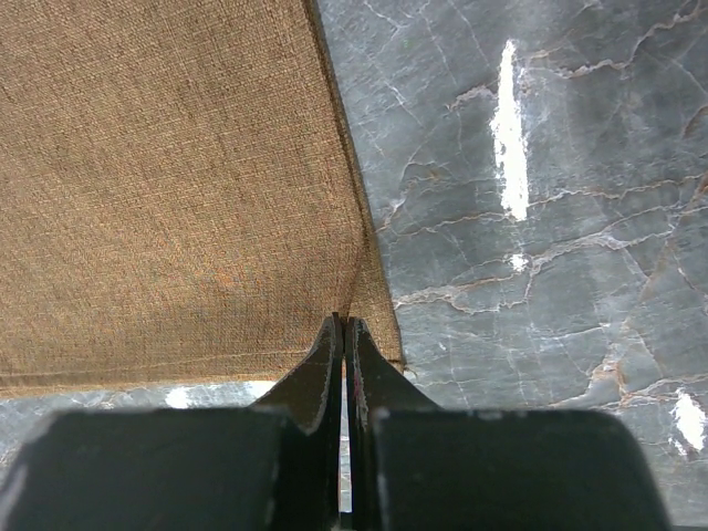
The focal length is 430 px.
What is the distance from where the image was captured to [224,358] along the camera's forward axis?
0.21m

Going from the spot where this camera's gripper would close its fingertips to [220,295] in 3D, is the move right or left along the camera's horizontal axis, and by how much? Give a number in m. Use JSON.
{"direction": "left", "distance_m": 0.055}

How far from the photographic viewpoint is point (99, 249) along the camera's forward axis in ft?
0.61

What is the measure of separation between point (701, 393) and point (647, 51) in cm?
13.6

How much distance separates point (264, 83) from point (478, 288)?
0.345 ft

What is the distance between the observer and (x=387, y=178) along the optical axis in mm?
149

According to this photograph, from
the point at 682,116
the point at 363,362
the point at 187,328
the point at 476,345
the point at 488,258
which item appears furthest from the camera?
the point at 187,328

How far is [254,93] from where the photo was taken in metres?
0.14

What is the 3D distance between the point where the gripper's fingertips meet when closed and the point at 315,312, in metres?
0.03

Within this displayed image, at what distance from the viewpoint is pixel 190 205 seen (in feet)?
0.54

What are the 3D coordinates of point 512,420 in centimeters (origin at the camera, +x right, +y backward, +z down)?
(1.3, -3.4, 1.2)

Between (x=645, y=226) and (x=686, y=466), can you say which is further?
(x=686, y=466)

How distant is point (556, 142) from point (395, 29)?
0.06 metres

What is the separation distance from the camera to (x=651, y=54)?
0.381ft

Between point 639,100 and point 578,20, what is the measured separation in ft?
0.10

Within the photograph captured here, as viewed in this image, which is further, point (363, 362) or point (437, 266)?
point (437, 266)

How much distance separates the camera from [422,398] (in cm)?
8.2

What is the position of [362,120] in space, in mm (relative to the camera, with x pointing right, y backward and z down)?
(3, -140, -47)

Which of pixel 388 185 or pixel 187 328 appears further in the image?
pixel 187 328

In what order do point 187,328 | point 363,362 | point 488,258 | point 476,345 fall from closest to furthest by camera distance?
point 363,362 → point 488,258 → point 476,345 → point 187,328

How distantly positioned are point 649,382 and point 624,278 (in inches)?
2.12

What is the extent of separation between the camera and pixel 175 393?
0.763 ft

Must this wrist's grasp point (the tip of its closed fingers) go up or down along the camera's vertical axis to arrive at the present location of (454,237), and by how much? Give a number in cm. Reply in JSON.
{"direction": "up", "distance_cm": 3.1}

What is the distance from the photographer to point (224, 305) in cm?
18.8

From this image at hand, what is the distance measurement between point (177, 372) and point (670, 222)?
218 millimetres

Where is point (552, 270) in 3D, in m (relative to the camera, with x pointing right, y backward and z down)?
(0.073, -0.156, 0.001)

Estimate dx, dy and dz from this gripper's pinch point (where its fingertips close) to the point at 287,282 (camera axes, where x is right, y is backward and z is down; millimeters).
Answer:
(-24, -26, -14)
